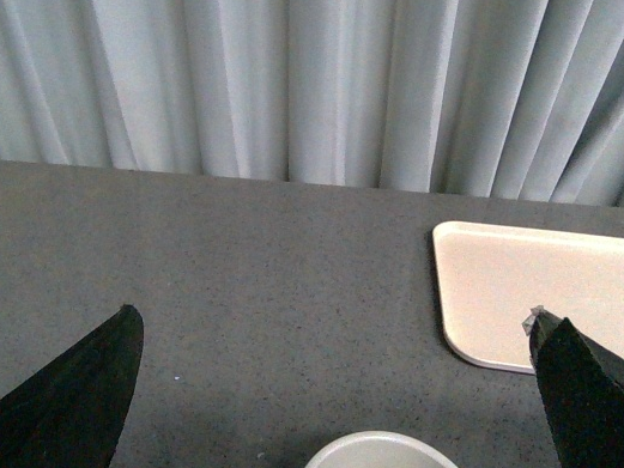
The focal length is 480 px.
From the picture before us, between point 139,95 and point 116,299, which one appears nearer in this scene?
point 116,299

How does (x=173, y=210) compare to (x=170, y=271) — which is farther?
(x=173, y=210)

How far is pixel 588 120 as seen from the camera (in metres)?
0.611

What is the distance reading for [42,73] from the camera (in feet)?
2.106

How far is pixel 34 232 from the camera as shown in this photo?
0.571 meters

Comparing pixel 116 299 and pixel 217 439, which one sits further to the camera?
pixel 116 299

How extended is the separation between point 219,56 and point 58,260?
1.029 feet

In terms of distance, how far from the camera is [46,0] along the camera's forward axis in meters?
0.593

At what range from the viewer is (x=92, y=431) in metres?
0.079

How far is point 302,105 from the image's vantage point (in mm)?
635

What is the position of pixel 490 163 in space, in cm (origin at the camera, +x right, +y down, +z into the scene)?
(23.9, -9.5, 65.1)

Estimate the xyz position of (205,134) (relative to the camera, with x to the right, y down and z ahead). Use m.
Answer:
(-0.154, -0.143, 0.679)

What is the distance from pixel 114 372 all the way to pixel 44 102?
71.2cm

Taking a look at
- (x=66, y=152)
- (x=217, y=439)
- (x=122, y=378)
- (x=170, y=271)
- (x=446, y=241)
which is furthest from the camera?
(x=66, y=152)

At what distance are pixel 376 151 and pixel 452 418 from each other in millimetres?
416

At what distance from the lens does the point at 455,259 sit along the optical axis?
1.806ft

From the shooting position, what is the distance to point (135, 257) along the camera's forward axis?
533 millimetres

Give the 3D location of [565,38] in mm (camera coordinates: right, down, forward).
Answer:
(280, -216, 532)

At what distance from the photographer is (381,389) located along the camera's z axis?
15.31 inches

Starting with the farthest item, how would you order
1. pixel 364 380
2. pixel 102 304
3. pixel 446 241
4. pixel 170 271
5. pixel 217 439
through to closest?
1. pixel 446 241
2. pixel 170 271
3. pixel 102 304
4. pixel 364 380
5. pixel 217 439

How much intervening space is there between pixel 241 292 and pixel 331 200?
234 millimetres

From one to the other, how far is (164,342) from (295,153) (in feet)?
1.176

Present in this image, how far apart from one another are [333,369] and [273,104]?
40.4 cm
